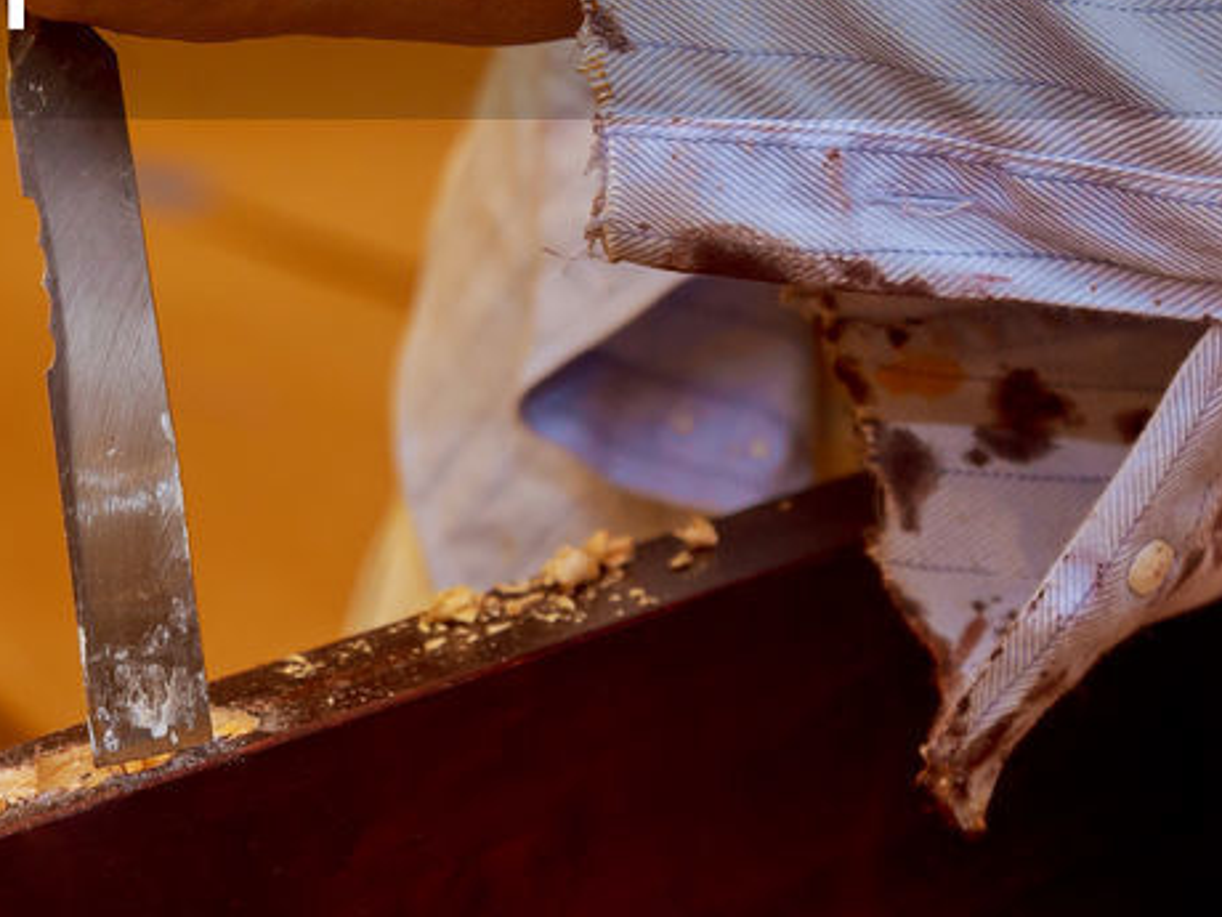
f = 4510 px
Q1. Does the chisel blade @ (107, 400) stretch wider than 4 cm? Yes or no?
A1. no

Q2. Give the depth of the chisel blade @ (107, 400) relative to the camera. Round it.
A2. 65 cm

